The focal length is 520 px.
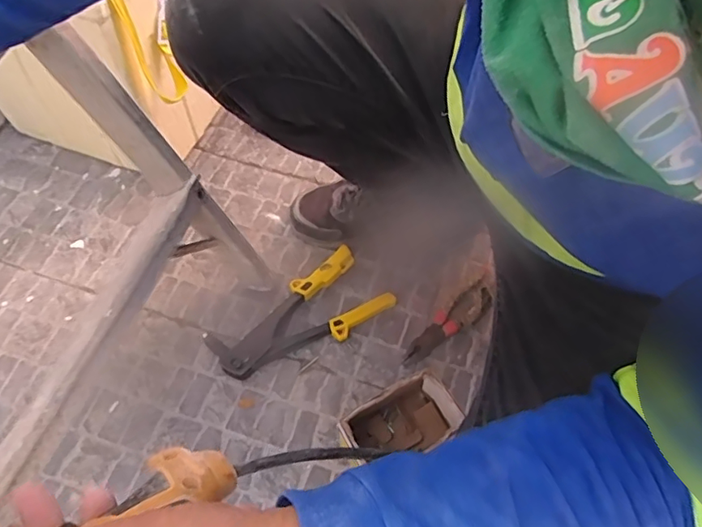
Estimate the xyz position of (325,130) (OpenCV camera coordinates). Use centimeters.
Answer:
(-2.5, -13.1, 50.9)

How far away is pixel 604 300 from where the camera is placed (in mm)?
408

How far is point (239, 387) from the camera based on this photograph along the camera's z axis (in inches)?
27.57

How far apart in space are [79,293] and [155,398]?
20.5 cm

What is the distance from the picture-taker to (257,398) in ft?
2.27

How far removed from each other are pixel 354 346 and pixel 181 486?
0.50m

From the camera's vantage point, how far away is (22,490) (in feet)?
0.78

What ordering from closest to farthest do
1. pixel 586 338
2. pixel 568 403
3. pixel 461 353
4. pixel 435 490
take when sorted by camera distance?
pixel 435 490, pixel 568 403, pixel 586 338, pixel 461 353

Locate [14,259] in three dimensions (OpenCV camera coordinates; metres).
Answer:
(-0.512, -0.007, 0.790)

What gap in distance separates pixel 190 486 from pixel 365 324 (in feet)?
1.72

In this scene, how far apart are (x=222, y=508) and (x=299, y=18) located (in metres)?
0.35

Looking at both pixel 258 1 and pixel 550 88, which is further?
pixel 258 1

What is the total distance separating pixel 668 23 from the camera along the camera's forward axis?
151mm

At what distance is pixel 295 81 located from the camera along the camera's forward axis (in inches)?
17.36

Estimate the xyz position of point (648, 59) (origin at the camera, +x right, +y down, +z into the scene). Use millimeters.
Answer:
(90, -62, 157)

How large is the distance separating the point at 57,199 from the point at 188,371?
0.38 meters

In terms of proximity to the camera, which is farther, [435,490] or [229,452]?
[229,452]

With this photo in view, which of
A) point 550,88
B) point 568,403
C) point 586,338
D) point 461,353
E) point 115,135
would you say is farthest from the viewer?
point 461,353

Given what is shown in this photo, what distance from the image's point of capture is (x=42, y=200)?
84.5cm

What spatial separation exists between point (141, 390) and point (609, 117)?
678 mm

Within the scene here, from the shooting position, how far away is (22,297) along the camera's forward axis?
29.92 inches

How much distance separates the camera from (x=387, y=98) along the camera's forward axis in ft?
1.52
